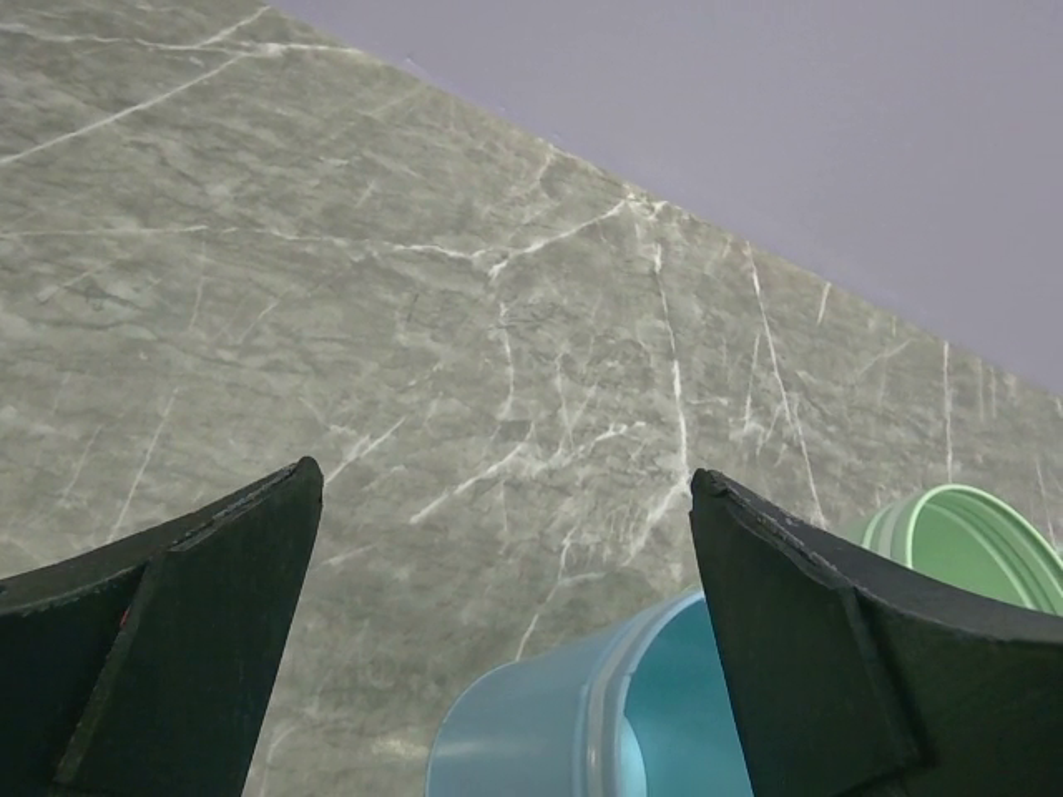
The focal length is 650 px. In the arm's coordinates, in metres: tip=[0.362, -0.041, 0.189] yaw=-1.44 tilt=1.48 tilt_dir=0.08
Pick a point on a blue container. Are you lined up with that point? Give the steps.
Blue container: at (618, 713)
Where the gripper would land if lowered vertically: (346, 643)
Error right in the picture ≈ 0.044 m
Error up in the picture ≈ -0.043 m
Picture right, in the arm's axes = (cos(yaw), sin(yaw)) = (cos(-1.44), sin(-1.44)) = (0.130, -0.991)
Picture up, in the arm's axes = (-sin(yaw), cos(yaw)) = (0.991, 0.130)
Move = error right × picture right + error up × picture up = 0.044 × (0.130, -0.991) + (-0.043) × (0.991, 0.130) = (-0.037, -0.049) m
Goal = tip + move = (0.362, -0.041) + (-0.037, -0.049) = (0.325, -0.090) m
Distance to move = √((-0.037)² + (-0.049)²) = 0.061 m
Lined up (within 0.02 m)? 0.061 ≥ 0.02, so no
